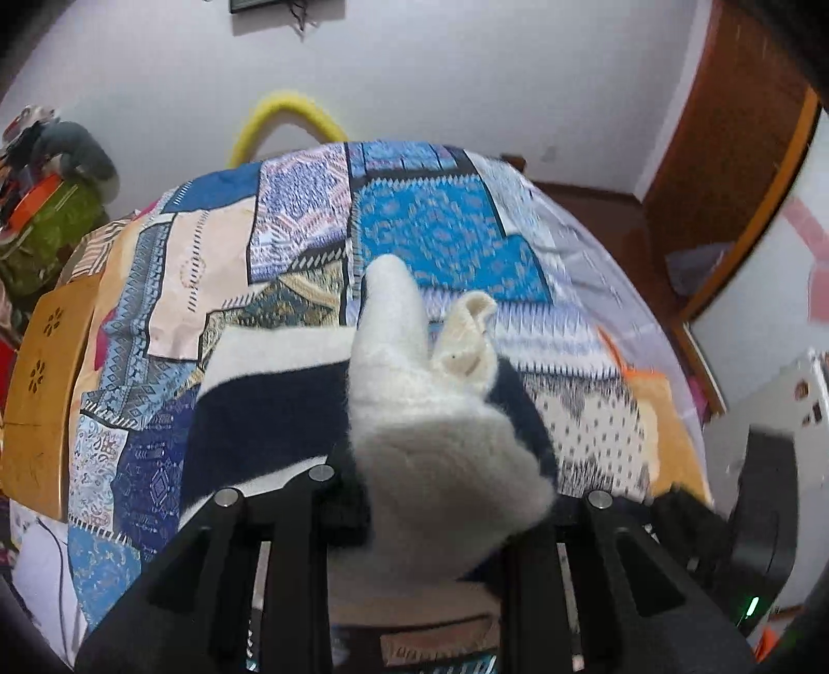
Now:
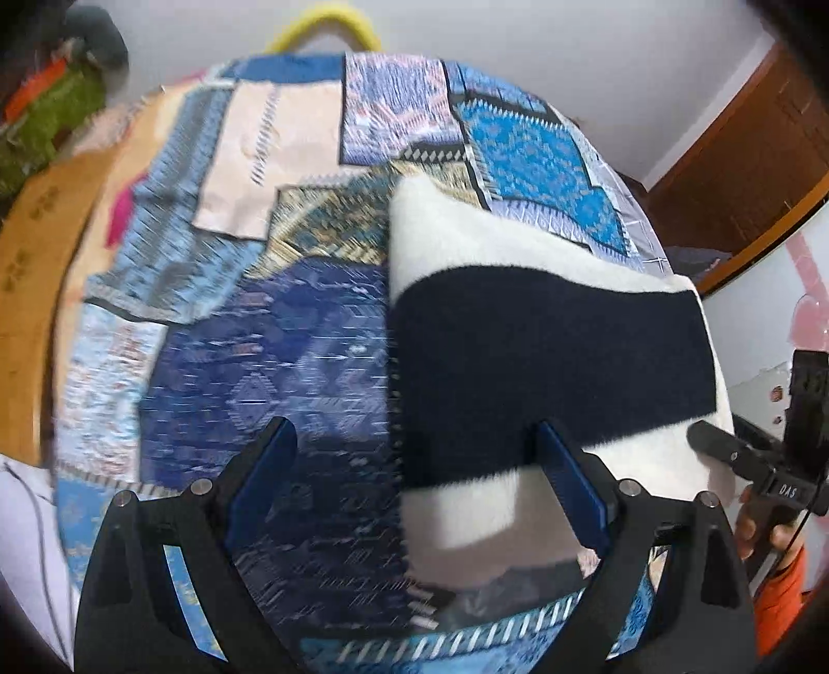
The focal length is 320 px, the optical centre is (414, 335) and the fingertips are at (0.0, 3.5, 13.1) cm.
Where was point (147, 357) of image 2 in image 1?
[116, 453]
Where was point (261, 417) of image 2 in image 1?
[162, 497]
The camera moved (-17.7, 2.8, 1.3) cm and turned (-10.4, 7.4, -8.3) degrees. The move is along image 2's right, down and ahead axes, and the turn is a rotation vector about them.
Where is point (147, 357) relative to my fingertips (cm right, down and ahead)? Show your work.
In image 1: (116, 453)
Lens distortion: too large to triangulate
Estimated depth ≈ 18.1 cm
Right of the camera ≈ -20.6 cm
Down from the camera ≈ 1.7 cm
From the fingertips = (right, down, depth) − fingertips = (-20.6, 1.7, 18.1) − (0.0, 3.5, 13.1) = (-20.6, -1.8, 5.0) cm
Is that point where the fingertips would close? no
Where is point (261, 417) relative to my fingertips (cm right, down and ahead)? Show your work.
In image 1: (162, 497)
Lens distortion: too large to triangulate
Estimated depth ≈ 16.5 cm
Right of the camera ≈ -8.9 cm
Down from the camera ≈ 4.7 cm
From the fingertips = (right, down, depth) − fingertips = (-8.9, 4.7, 16.5) − (0.0, 3.5, 13.1) = (-8.9, 1.2, 3.4) cm
Is that point where the fingertips would close? no
